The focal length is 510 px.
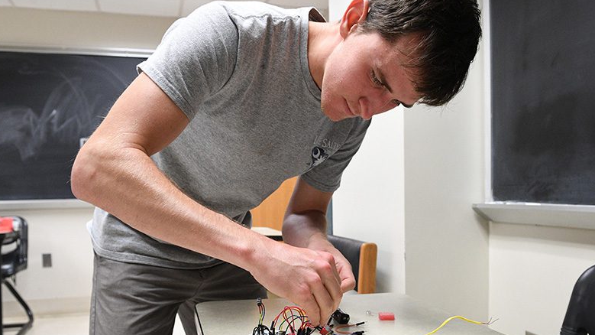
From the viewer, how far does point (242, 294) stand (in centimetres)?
124

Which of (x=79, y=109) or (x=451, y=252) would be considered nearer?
(x=451, y=252)

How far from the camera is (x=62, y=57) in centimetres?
421

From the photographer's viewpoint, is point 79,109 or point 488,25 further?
point 79,109

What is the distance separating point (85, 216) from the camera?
4.21 metres

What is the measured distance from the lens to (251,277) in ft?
4.11

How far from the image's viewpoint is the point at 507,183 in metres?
1.97

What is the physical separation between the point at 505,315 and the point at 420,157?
71 cm

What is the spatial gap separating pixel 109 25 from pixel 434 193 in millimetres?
3360

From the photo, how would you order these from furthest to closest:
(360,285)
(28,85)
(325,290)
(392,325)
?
(28,85) > (360,285) > (392,325) > (325,290)

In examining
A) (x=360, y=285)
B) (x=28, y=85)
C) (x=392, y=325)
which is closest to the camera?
(x=392, y=325)

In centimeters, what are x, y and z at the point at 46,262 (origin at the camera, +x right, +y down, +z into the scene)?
(-201, 76, 412)

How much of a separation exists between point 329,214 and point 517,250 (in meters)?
1.49

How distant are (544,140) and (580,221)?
0.34 m

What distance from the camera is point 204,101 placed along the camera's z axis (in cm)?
95

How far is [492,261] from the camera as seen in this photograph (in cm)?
207

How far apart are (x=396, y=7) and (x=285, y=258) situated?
1.48ft

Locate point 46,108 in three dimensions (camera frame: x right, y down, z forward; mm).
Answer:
(-2012, -469, 4151)

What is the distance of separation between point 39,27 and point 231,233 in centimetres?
412

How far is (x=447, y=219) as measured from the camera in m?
2.03

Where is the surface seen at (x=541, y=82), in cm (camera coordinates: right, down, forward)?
(86, -30, 177)

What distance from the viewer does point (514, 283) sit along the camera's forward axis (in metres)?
1.94

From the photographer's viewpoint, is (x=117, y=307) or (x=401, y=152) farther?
(x=401, y=152)
